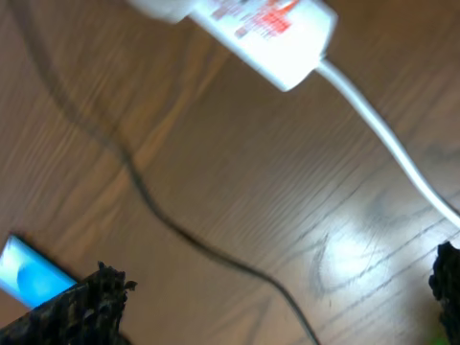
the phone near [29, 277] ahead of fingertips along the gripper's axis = 20.2 cm
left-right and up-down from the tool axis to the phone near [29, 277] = Left 27.7 cm; down 19.1 cm
